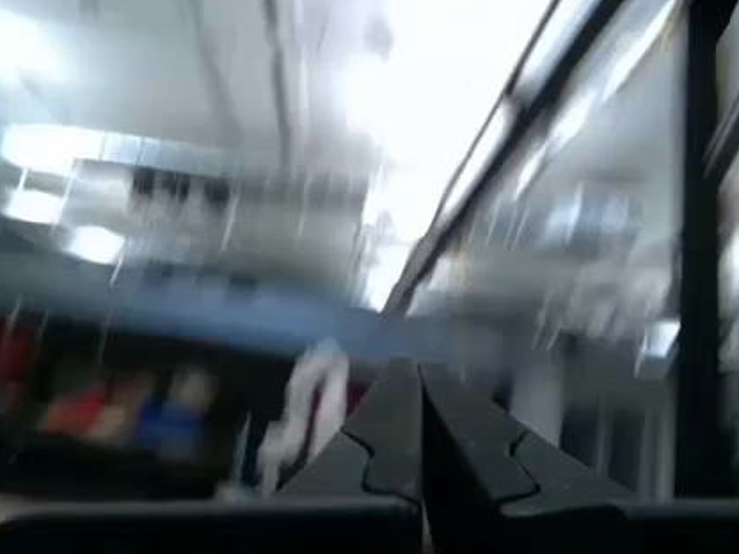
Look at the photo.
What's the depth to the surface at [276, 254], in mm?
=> 4744 millimetres.
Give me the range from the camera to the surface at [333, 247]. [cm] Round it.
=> Its depth is about 454 centimetres.
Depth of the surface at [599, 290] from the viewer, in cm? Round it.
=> Looks like 422 centimetres.
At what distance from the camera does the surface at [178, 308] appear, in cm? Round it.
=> The depth is 466 centimetres.
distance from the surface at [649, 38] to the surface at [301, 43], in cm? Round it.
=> Around 152 centimetres.
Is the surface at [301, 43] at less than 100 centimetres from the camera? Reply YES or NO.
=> NO
